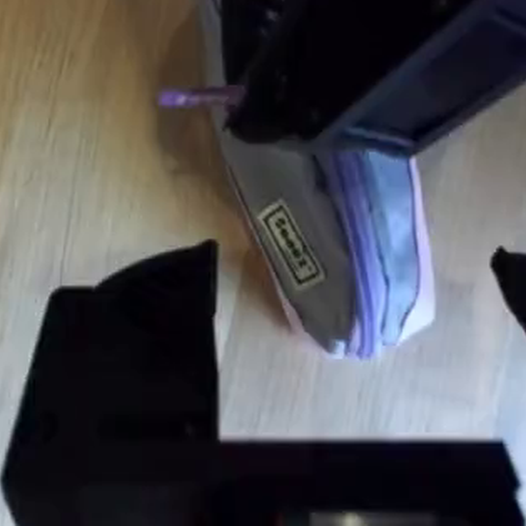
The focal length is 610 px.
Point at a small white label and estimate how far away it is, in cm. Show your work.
Position in the image: (306, 269)
Edge pixels: (270, 206), (312, 284)
Apparent size = √((312 - 270)² + (284 - 206)²) = 89 px
Real size ≈ 4.0 cm
Depth = focal length · real size / apparent size = 610 · 4.0 / 89 = 27.4 cm
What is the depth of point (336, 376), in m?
0.32
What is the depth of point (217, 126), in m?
0.32
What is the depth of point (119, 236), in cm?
32.7
